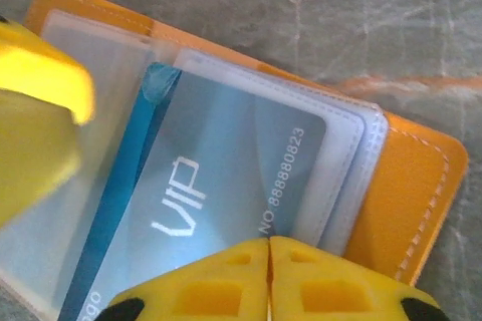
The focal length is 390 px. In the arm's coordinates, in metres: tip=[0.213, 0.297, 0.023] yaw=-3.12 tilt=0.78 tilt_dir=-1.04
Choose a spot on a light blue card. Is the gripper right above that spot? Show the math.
Light blue card: at (208, 203)
Spot straight below the gripper: (289, 251)
Gap right in the image ≈ -0.017 m
Gap up in the image ≈ 0.012 m
Image right, in the arm's axes = (cos(yaw), sin(yaw)) = (cos(-3.12), sin(-3.12)) = (-1.000, -0.022)
Image up, in the arm's axes = (-sin(yaw), cos(yaw)) = (0.022, -1.000)
Move = gap right × image right + gap up × image up = -0.017 × (-1.000, -0.022) + 0.012 × (0.022, -1.000) = (0.017, -0.012) m
Goal = tip + move = (0.213, 0.297) + (0.017, -0.012) = (0.230, 0.285) m
Distance to move = √(0.017² + (-0.012)²) = 0.021 m
Lined up (within 0.02 m)? 0.021 ≥ 0.02, so no
